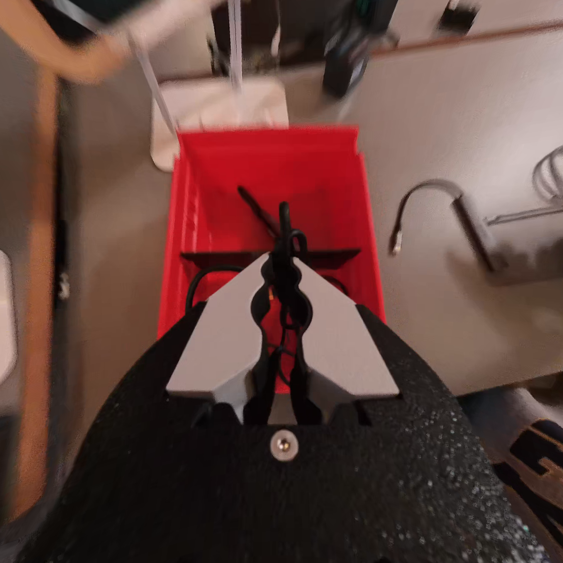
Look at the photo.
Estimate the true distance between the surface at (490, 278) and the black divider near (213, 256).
Roughly 387 mm
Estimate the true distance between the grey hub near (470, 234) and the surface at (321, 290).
Roughly 379 mm
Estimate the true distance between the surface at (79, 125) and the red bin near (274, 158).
Roughly 357 mm
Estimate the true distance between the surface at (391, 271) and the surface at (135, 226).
Roughly 385 mm
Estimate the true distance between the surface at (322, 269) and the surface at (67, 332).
Roughly 356 mm
